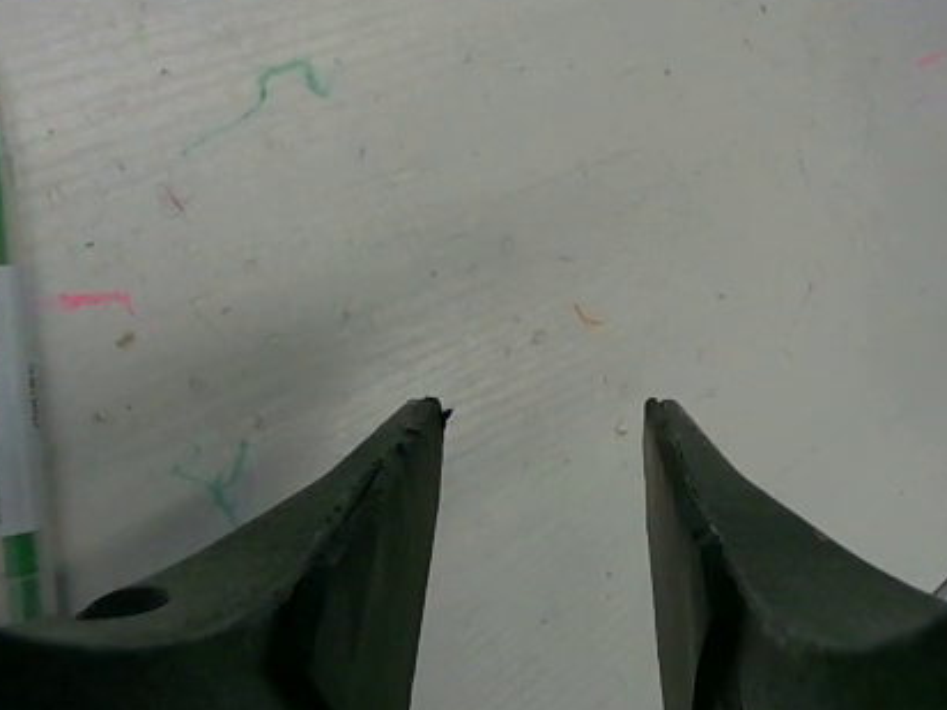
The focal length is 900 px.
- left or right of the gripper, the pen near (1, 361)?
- Left, judging by the image.
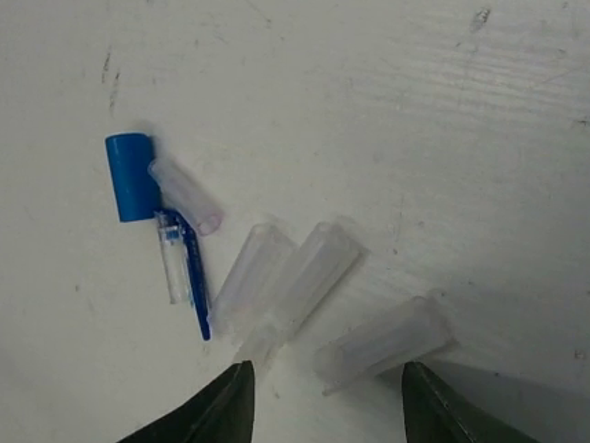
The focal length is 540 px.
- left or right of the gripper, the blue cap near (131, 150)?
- Left, judging by the image.
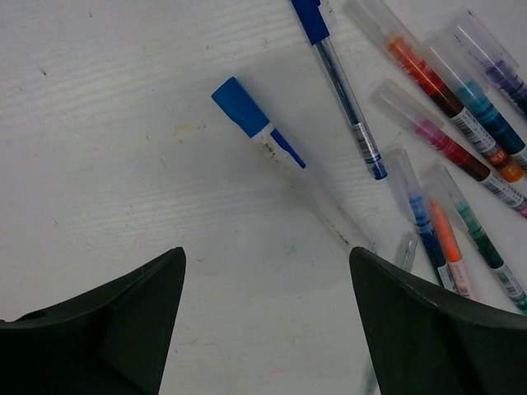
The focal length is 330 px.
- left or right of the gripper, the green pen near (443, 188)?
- Right, judging by the image.
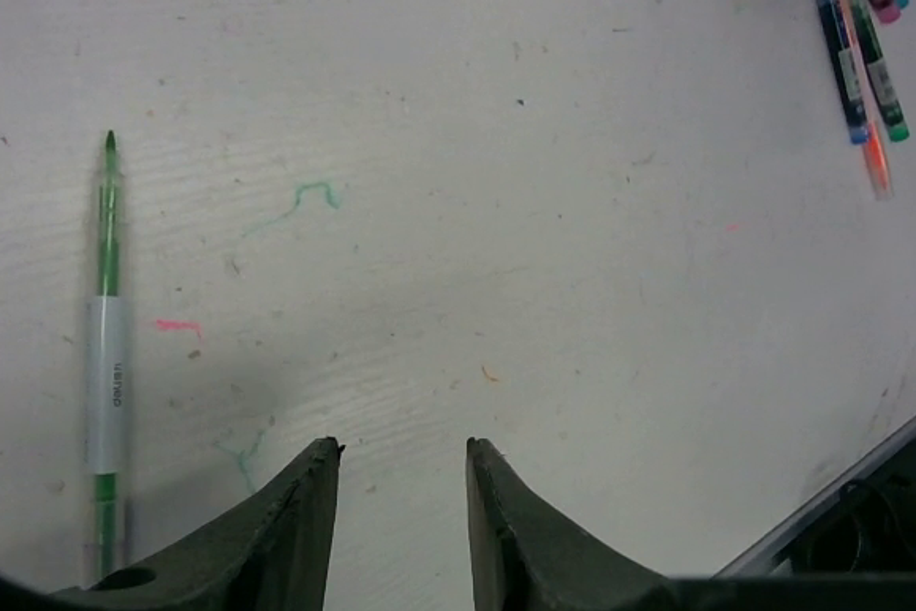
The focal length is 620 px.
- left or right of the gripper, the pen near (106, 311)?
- Left, judging by the image.
